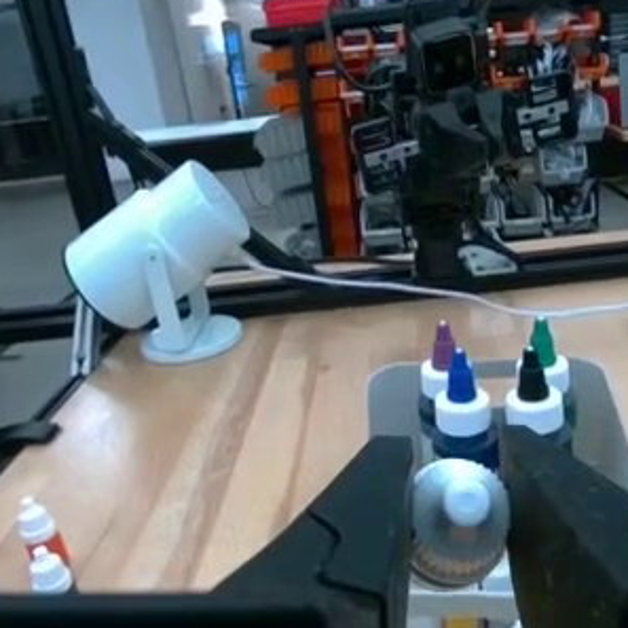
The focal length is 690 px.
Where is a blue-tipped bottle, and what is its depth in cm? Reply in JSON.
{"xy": [466, 434], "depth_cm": 32.7}
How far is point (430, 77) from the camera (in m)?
0.56
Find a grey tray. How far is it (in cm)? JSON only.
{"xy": [603, 447], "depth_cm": 36.3}
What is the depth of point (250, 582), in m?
0.06
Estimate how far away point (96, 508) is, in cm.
45.8
